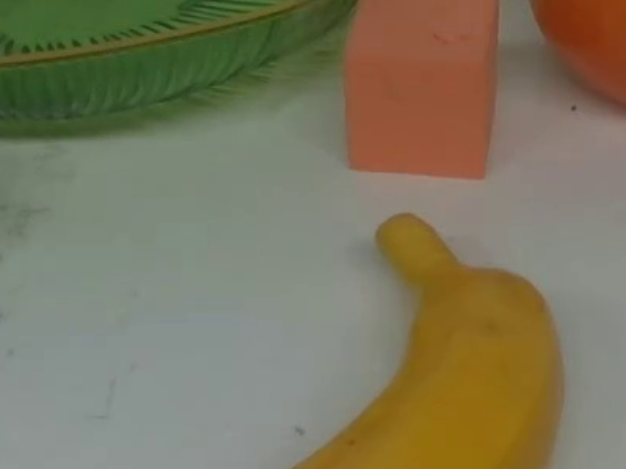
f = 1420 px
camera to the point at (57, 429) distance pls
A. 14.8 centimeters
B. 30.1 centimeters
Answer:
B
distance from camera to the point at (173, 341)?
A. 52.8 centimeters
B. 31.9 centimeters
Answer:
B
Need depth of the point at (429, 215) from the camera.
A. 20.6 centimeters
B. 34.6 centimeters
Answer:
B
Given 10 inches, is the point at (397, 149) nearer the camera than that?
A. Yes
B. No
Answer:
B
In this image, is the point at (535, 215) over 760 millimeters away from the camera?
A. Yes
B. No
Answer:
B
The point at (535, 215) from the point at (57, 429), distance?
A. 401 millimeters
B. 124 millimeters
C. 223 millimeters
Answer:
B
